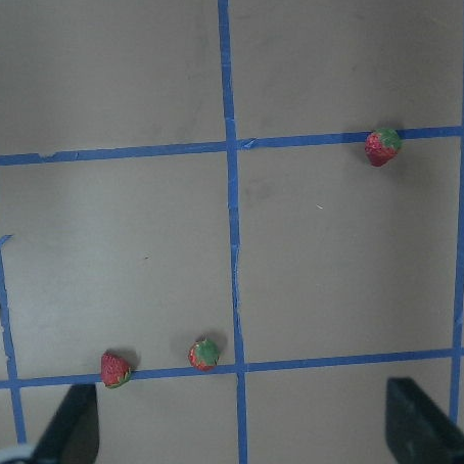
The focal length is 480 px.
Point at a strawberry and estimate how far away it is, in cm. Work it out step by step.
Location: (383, 141)
Edges: (367, 156), (396, 134)
Size in pixels = √((396 − 367)² + (156 − 134)²) = 36 px
Real size ≈ 3.3 cm
Distance = focal length × real size / size in pixels = 480 × 3.3 / 36 = 44.0 cm
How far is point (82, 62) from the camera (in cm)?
45.1
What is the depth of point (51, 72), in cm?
45.2
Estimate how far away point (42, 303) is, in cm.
49.7
